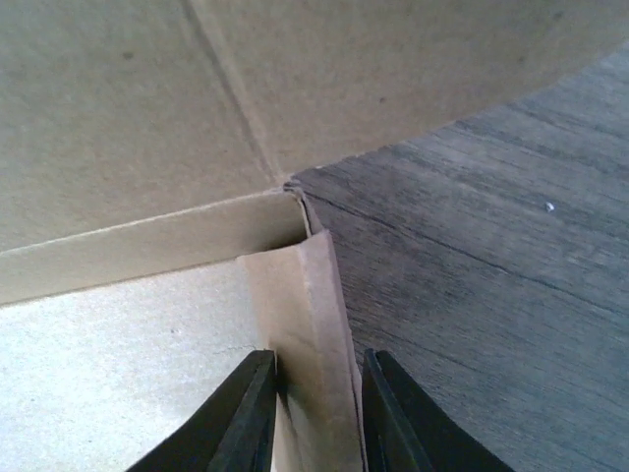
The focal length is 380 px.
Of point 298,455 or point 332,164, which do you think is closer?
point 298,455

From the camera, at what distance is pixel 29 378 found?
4.98 inches

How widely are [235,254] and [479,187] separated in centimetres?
7.5

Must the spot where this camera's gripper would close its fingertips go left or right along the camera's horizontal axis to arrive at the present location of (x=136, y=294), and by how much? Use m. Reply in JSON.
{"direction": "left", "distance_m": 0.058}

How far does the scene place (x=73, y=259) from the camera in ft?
0.361

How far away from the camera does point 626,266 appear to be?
10.8 cm

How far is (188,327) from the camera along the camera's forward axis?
0.397ft

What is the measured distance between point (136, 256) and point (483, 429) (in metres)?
0.114

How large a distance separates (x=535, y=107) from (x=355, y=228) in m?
0.063

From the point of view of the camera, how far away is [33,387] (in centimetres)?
12.6

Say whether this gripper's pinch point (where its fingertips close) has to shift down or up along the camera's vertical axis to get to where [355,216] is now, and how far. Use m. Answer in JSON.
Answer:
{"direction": "up", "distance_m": 0.040}

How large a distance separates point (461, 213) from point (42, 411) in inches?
5.87

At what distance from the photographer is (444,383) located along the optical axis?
11.3cm

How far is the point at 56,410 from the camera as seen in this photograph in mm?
125

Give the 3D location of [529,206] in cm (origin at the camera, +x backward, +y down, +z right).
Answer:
(-11.1, -0.8, 6.3)

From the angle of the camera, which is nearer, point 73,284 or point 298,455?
point 298,455

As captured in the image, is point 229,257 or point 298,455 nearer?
point 298,455

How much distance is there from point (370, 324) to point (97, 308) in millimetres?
88

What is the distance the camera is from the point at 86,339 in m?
0.124

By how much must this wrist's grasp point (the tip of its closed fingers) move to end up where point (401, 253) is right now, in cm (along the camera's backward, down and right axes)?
(-2.0, -2.9, 2.5)

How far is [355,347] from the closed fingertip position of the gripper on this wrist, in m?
0.023

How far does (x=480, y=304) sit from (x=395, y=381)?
0.051m

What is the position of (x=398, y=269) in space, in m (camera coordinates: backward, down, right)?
(-0.115, 0.010, 0.026)

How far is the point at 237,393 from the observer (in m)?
0.070

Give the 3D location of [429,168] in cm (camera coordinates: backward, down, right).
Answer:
(-11.4, -2.0, 3.5)
